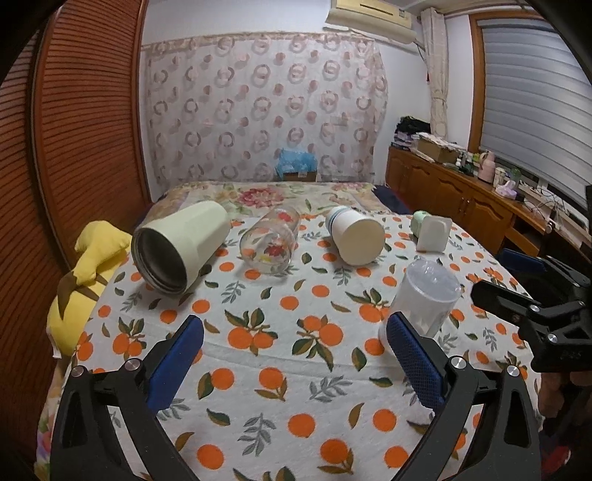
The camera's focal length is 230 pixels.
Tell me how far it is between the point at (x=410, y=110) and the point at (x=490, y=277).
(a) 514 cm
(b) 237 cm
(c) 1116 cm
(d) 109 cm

b

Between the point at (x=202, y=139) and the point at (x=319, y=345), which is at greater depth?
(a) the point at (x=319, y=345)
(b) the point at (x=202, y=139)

b

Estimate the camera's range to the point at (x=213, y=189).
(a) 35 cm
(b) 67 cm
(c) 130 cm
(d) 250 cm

c

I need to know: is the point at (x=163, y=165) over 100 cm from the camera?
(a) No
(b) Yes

b

